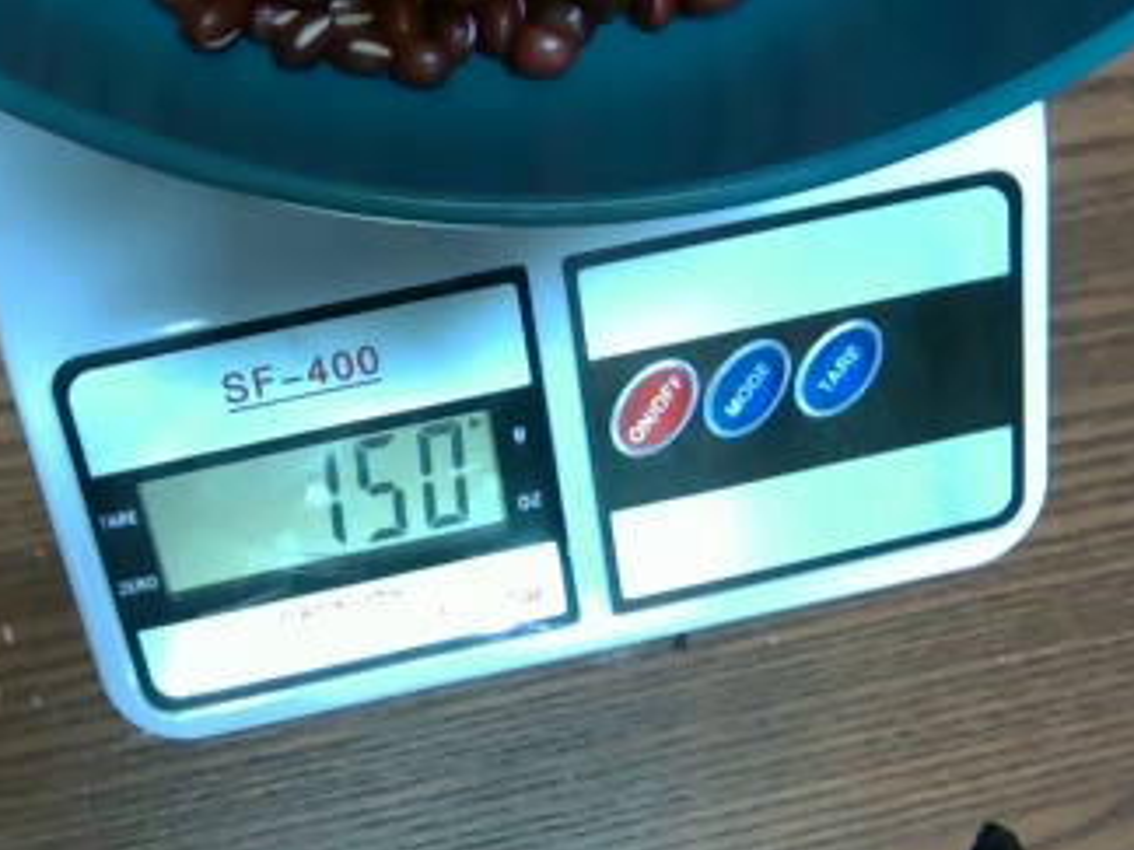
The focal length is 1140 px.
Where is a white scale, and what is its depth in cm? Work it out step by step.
Location: (442, 456)
Opposite edges: (17, 412), (1046, 428)
Size in the image = sqrt((1046 - 17)^2 + (428 - 412)^2) = 1029 px
Actual size ≈ 15.7 cm
Depth = focal length * actual size / size in the image = 1140 * 15.7 / 1029 = 17.4 cm
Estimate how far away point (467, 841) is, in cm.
20.3
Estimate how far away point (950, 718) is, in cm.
20.6
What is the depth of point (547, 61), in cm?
13.2
